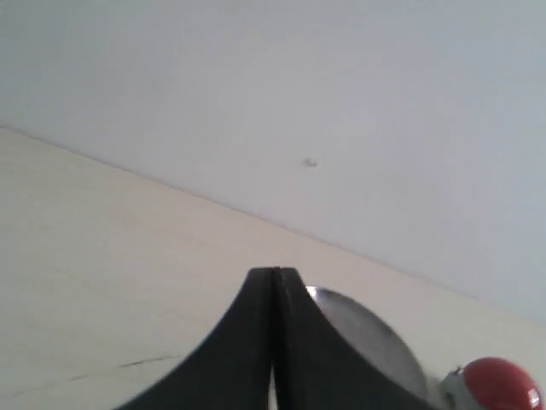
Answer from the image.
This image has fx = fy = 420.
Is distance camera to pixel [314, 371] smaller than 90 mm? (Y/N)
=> Y
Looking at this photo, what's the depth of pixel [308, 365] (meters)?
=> Looks like 0.071 m.
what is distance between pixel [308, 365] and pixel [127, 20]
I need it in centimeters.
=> Just about 62.3 cm.
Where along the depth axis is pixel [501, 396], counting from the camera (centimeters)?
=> It's roughly 46.1 cm from the lens.
